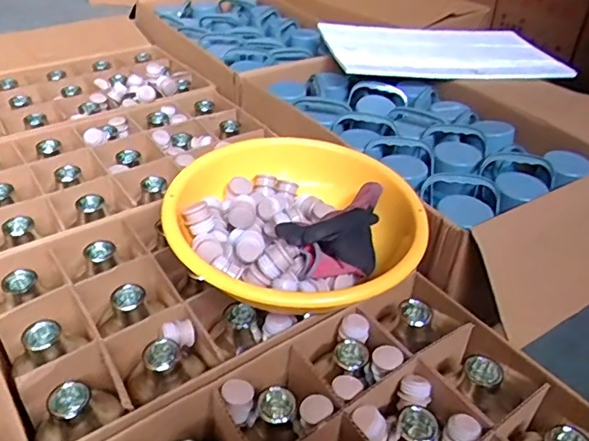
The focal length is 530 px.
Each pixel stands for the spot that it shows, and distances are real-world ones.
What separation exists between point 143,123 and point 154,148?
106 mm

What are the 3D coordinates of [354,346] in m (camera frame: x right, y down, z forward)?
(0.078, 0.164, 0.686)

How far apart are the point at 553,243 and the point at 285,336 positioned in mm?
527

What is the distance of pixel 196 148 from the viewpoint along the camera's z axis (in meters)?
1.049

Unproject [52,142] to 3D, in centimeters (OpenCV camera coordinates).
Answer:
(-48.1, -15.6, 104.9)

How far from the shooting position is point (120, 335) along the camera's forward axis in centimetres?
69.0

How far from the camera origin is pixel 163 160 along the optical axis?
100.8 centimetres

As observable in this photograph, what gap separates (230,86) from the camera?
1.246 metres

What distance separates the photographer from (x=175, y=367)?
26.82 inches

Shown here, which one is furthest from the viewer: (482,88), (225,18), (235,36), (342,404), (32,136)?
(225,18)

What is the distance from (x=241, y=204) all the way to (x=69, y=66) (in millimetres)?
866

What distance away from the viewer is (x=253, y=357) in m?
0.684

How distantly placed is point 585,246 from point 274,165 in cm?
56.6

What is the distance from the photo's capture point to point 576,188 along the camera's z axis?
86.7 cm

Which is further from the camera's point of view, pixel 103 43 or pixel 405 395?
pixel 103 43

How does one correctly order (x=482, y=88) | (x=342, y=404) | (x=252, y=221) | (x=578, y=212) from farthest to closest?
(x=482, y=88)
(x=578, y=212)
(x=252, y=221)
(x=342, y=404)

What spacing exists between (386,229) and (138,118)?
0.613m

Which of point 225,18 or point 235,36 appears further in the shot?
point 225,18

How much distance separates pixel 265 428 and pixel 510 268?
1.945 feet

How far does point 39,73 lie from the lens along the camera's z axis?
1.343m

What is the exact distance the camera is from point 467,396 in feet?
2.080

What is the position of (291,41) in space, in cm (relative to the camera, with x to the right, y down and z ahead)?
(-0.9, -49.1, 144.7)

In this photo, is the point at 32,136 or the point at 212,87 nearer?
the point at 32,136
